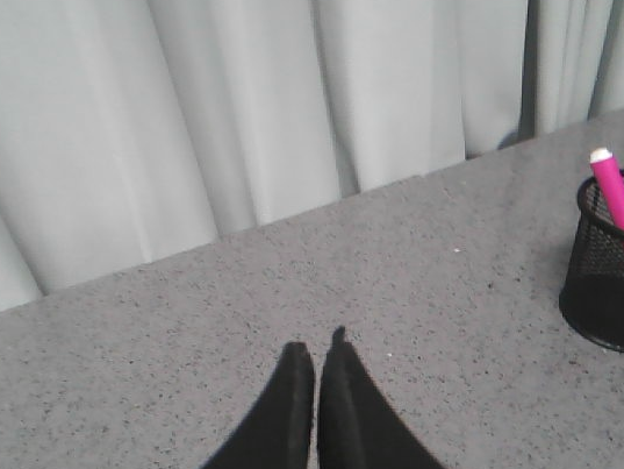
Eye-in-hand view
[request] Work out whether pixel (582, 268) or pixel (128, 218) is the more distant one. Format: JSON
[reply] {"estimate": "pixel (128, 218)"}
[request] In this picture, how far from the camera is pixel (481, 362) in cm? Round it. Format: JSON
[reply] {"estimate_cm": 40}
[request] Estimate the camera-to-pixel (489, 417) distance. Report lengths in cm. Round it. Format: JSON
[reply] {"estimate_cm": 36}
